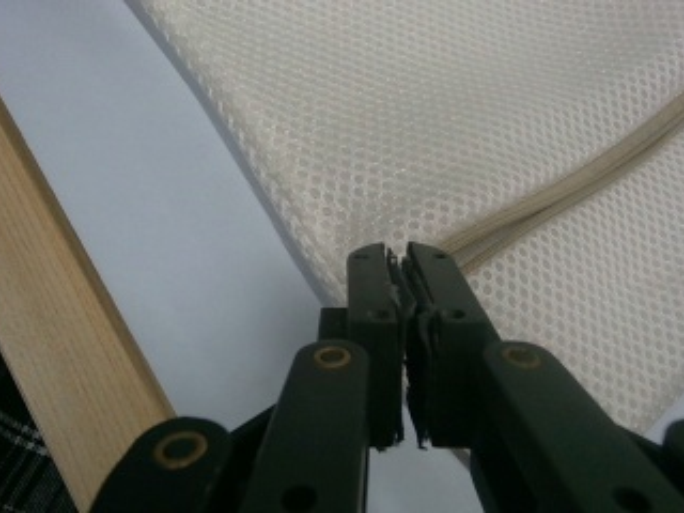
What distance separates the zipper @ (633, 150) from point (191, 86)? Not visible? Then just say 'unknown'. 15.1 cm.
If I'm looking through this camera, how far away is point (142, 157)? 13.9 cm.
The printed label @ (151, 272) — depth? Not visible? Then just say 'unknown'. unknown
